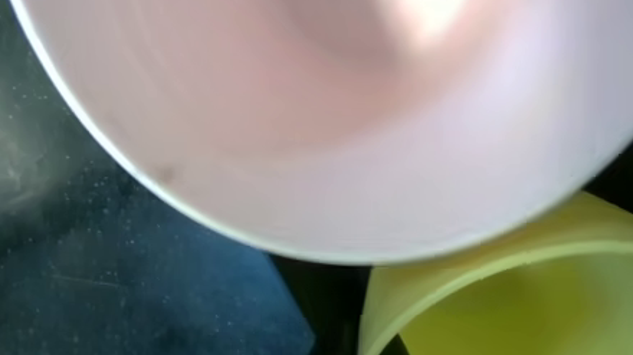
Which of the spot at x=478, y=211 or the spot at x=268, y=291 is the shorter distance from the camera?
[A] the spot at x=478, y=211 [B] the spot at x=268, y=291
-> [A] the spot at x=478, y=211
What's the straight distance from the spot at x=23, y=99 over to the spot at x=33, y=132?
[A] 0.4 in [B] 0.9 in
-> [A] 0.4 in
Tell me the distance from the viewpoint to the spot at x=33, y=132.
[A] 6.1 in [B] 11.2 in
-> [A] 6.1 in
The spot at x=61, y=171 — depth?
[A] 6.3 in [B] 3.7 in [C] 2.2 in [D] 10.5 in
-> [A] 6.3 in
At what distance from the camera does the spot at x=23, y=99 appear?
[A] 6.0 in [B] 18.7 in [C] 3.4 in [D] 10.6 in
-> [A] 6.0 in
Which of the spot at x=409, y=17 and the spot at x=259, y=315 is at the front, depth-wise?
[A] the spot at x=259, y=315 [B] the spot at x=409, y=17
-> [B] the spot at x=409, y=17
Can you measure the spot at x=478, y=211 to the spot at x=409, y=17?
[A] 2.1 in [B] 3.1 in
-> [B] 3.1 in
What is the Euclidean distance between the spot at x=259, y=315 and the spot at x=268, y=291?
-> 0.4 in
